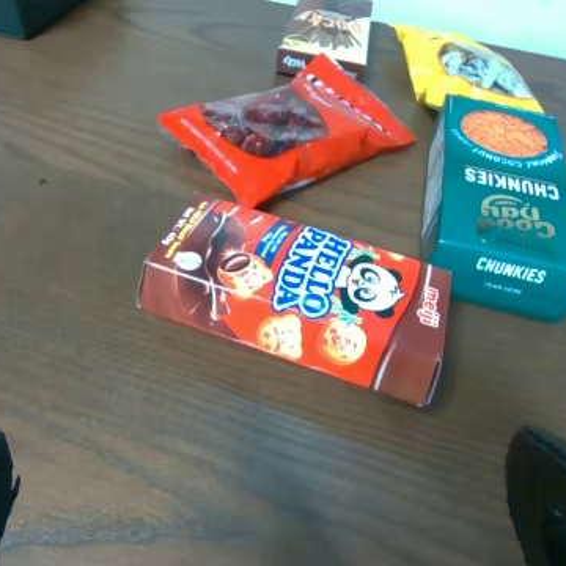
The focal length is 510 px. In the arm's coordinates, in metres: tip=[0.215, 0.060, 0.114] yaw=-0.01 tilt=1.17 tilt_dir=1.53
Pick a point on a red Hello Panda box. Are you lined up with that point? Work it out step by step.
Red Hello Panda box: at (294, 296)
Spot straight below the gripper: below the picture
Error right in the picture ~ 0.023 m
Error up in the picture ~ 0.111 m
Picture right, in the arm's axes = (cos(yaw), sin(yaw)) = (cos(-0.01), sin(-0.01)) = (1.000, -0.010)
Picture up, in the arm's axes = (-sin(yaw), cos(yaw)) = (0.010, 1.000)
Move = error right * picture right + error up * picture up = 0.023 * (1.000, -0.010) + 0.111 * (0.010, 1.000) = (0.024, 0.111) m
Goal = tip + move = (0.215, 0.060) + (0.024, 0.111) = (0.239, 0.171) m
Length of the move = sqrt(0.024**2 + 0.111**2) = 0.114 m
Lined up (within 0.02 m)? 0.114 >= 0.02, so no
